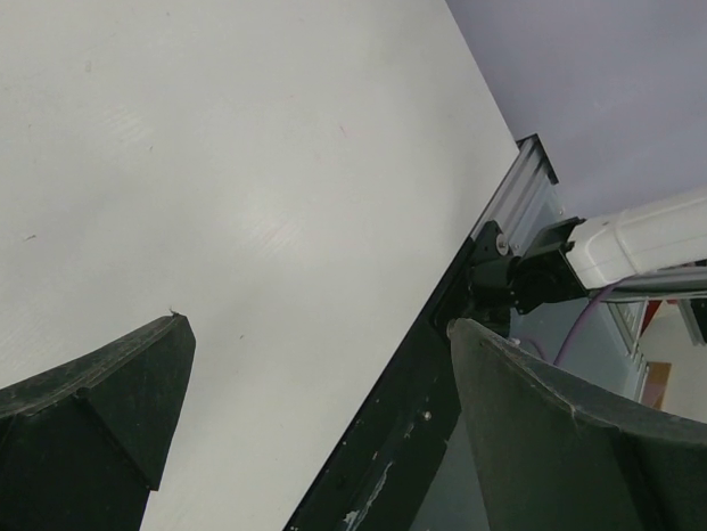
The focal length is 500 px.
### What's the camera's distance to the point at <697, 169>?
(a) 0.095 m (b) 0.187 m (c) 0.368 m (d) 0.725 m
(d)

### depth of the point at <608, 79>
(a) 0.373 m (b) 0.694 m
(b)

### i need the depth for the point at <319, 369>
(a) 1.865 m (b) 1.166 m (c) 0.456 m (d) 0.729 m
(c)

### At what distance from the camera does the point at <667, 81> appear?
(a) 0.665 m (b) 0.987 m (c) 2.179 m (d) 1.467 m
(a)

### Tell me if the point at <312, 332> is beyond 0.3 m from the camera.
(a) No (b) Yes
(b)

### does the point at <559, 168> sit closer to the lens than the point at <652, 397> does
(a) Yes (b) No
(a)

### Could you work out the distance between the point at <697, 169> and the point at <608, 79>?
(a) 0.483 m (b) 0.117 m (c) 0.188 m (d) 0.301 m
(c)

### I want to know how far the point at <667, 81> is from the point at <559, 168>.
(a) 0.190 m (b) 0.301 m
(a)

